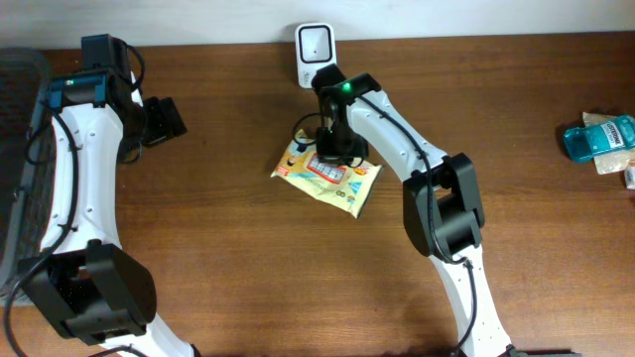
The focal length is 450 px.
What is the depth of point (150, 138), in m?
0.713
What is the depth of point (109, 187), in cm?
50.3
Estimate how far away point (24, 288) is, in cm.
43.0
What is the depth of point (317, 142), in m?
0.870
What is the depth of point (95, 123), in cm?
51.0
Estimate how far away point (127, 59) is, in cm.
64.1
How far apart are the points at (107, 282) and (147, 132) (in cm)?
31.2
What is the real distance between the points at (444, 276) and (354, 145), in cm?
30.4
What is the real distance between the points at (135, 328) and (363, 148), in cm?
52.7
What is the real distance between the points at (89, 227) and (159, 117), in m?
0.306
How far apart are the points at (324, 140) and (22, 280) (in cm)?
56.0
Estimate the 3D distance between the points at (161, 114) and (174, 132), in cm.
3.5
